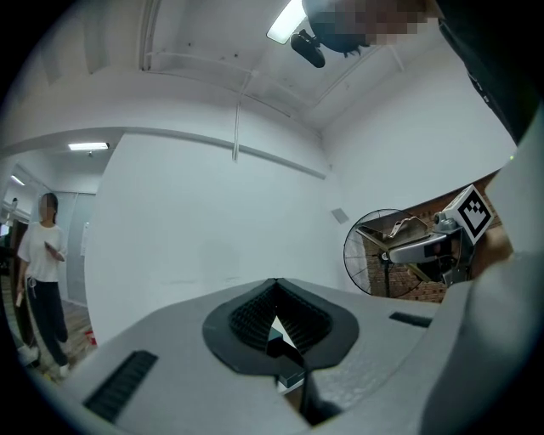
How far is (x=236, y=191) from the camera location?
0.970m

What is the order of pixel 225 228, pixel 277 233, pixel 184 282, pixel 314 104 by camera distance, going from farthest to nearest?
pixel 314 104 > pixel 277 233 > pixel 225 228 > pixel 184 282

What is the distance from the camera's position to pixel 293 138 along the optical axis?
1.488m

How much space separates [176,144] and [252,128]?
761 mm

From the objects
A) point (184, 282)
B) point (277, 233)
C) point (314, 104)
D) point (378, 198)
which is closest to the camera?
point (184, 282)

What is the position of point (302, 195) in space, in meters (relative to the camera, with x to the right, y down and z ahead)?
(0.315, -0.227, 1.336)

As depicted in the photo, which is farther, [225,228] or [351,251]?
[351,251]

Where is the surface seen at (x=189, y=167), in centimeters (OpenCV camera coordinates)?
(-61.0, -36.6, 82.1)

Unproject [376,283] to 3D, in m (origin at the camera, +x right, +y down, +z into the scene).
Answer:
(1.296, 0.832, 1.246)

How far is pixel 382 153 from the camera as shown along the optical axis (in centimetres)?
112.7

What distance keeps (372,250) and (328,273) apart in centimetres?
70.0

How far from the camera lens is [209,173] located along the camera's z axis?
0.891 m

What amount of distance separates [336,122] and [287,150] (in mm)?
1162

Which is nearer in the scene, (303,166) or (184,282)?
(184,282)

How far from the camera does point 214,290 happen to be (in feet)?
2.321

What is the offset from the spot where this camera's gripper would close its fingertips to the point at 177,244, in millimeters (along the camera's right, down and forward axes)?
(-589, 113, 561)

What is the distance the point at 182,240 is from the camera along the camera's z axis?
2.275 feet

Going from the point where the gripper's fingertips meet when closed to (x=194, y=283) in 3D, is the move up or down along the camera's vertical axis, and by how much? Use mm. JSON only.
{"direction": "down", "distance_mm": 350}

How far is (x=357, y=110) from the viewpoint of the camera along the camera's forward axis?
1324mm

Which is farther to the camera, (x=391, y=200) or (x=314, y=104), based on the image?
(x=314, y=104)

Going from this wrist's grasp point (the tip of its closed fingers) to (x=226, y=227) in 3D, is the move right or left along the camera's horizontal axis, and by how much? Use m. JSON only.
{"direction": "left", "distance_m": 0.327}

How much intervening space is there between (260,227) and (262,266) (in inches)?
11.70

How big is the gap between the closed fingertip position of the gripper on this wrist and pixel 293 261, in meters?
1.024

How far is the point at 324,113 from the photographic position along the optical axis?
61.62 inches

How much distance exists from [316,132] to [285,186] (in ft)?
4.567

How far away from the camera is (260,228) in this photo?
3.247ft

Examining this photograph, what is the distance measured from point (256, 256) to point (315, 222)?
758 millimetres
